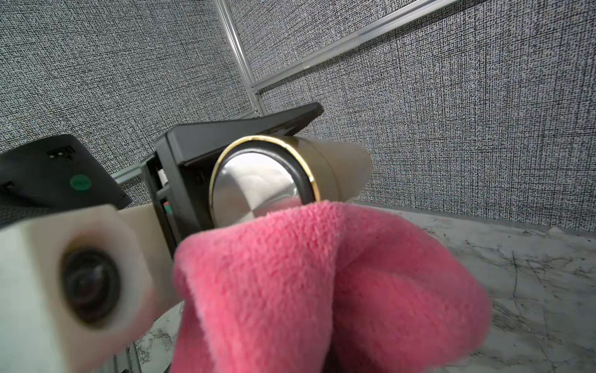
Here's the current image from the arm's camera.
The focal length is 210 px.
nearer to lens (pixel column 441, row 57 / pixel column 83, row 67): Pixel column 441, row 57.
nearer to lens (pixel column 337, row 23 / pixel column 489, row 261): Pixel column 489, row 261.
nearer to lens (pixel column 274, row 158 / pixel column 268, row 60): Pixel column 274, row 158.
pixel column 145, row 121 camera distance: 0.62 metres.
